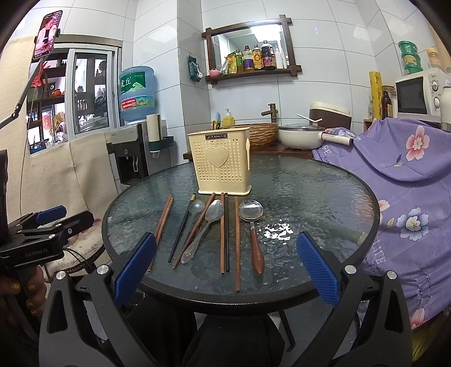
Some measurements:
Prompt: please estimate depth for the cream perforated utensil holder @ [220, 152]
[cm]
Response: 39.2 cm.

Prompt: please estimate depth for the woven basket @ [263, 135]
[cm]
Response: 96.4 cm.

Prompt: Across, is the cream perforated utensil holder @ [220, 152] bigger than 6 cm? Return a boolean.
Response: True

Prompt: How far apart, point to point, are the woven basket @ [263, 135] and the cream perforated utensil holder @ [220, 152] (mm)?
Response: 650 mm.

